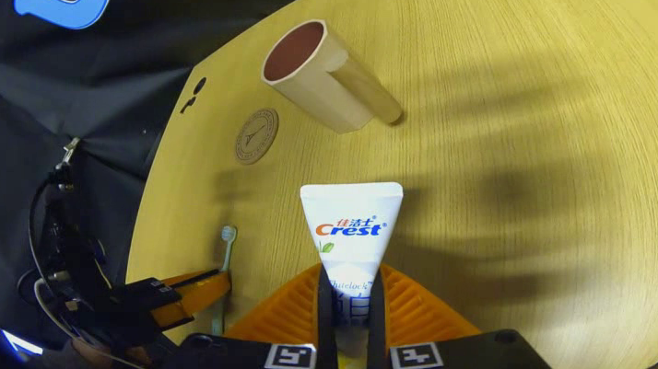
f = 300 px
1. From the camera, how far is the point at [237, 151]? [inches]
15.7 inches
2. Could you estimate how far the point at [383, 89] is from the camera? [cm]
19.9 centimeters
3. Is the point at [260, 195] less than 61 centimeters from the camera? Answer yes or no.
Yes
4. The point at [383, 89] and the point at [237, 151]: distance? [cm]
26.3 centimeters
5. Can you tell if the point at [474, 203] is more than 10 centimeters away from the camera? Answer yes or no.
Yes
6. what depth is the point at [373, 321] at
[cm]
10.1 centimeters
